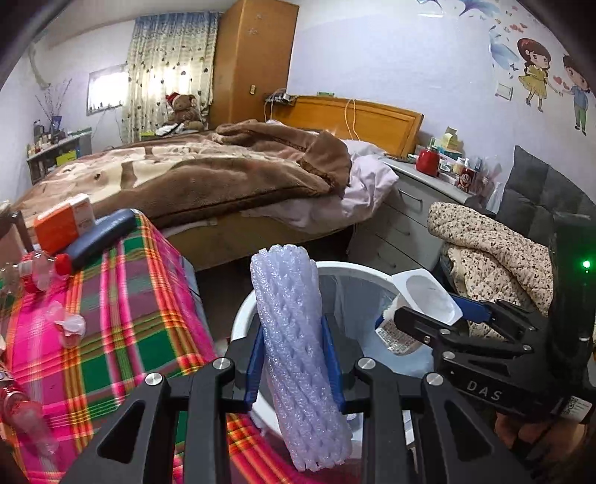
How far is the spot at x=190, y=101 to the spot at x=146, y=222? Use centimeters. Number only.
237.5
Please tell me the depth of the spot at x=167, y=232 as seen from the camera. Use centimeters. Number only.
54.2
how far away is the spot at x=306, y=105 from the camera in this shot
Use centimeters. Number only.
146.0
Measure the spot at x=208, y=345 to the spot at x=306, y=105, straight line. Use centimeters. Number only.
179.1
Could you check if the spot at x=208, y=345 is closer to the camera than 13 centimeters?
No
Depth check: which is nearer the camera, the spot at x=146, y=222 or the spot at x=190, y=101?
spot at x=146, y=222
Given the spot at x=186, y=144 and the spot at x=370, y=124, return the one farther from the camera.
spot at x=186, y=144
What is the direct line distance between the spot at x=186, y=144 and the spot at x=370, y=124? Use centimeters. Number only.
116.9
